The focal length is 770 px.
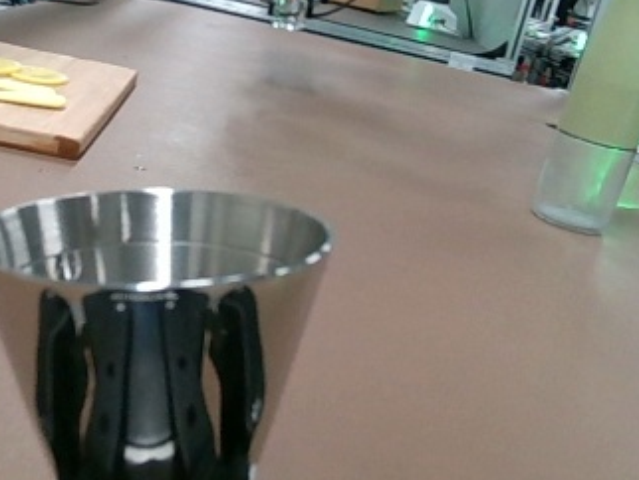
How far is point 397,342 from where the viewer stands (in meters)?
0.429

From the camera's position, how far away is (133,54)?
3.452ft

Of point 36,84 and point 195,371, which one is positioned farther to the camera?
point 36,84

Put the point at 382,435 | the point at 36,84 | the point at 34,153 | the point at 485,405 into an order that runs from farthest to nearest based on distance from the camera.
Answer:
the point at 36,84, the point at 34,153, the point at 485,405, the point at 382,435

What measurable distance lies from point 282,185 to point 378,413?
314 mm

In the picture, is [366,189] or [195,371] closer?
[195,371]

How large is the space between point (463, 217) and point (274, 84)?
0.492 meters

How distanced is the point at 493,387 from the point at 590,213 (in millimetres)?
365

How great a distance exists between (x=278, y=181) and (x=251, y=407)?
555mm

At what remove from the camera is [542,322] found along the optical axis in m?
0.510

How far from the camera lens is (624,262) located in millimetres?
672

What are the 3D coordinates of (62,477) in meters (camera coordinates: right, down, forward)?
(-0.034, 0.031, 0.100)

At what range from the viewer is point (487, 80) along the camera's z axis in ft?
5.921

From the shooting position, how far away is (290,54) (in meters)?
1.439

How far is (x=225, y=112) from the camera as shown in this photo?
33.28 inches

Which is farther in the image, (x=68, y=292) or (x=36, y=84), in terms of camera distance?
(x=36, y=84)

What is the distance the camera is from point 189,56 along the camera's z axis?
1.143 m

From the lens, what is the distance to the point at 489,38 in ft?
8.975

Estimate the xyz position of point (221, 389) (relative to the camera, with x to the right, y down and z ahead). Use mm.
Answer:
(-12, 18, 96)

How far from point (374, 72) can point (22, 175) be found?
1.038 meters

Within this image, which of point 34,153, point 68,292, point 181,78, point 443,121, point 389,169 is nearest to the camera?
point 68,292

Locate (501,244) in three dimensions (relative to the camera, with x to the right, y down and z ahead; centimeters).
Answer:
(14.3, 0.3, 63.7)
